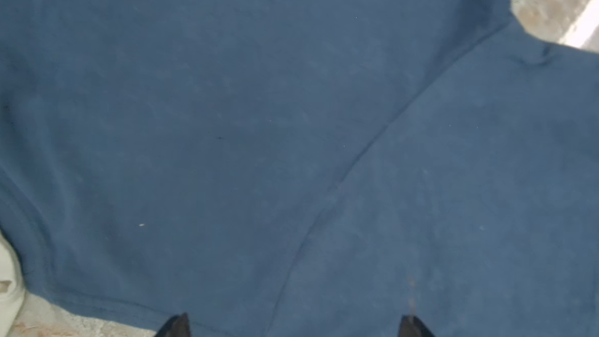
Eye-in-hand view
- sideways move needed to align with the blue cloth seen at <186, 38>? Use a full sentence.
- The left/right displacement of the blue cloth seen at <186, 38> relative to the tool tip is 5.8 cm left.
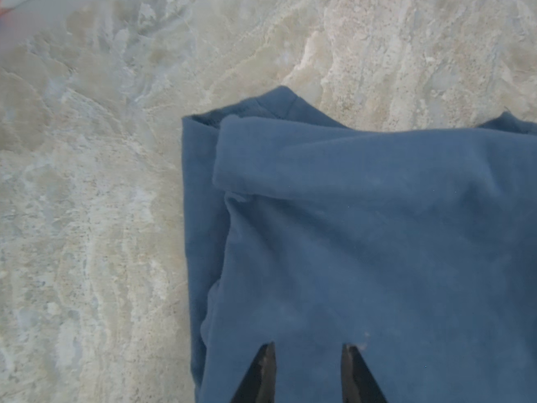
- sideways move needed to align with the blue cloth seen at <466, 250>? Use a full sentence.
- The left/right displacement of the blue cloth seen at <466, 250> relative to the tool tip is 9.6 cm right.
